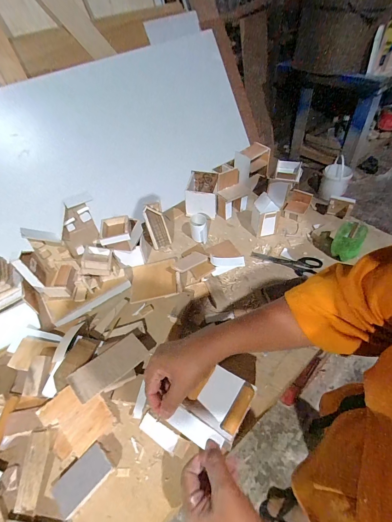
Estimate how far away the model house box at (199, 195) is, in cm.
74.1
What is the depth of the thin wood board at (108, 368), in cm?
45.2
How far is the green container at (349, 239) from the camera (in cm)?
58.7
